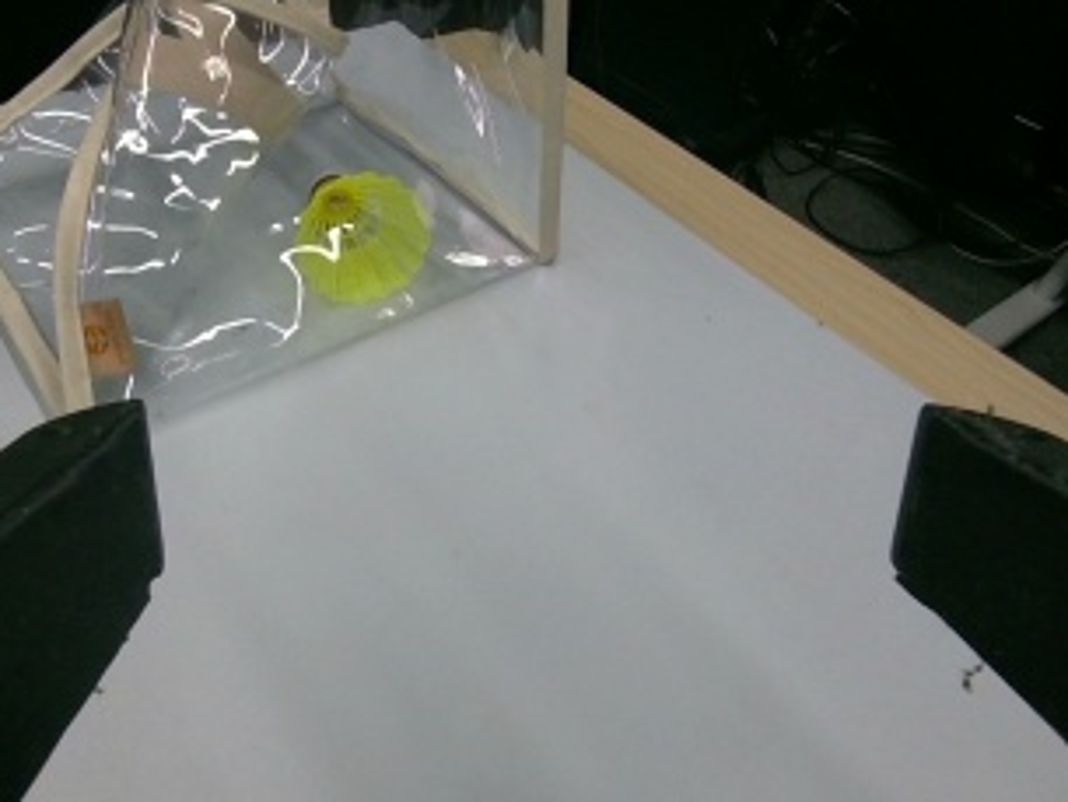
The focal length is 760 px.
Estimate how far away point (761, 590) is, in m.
0.287
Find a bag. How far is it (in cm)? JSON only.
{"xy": [194, 138], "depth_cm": 34.9}
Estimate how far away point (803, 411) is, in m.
0.351
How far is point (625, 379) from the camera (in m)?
0.356
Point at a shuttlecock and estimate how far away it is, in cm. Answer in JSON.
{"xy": [365, 236], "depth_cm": 38.1}
